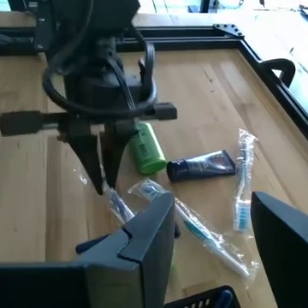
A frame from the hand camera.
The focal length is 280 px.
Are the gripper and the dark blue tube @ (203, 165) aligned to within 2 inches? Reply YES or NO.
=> NO
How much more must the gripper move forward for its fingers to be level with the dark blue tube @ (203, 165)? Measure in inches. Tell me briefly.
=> Around 9.9 inches to go.
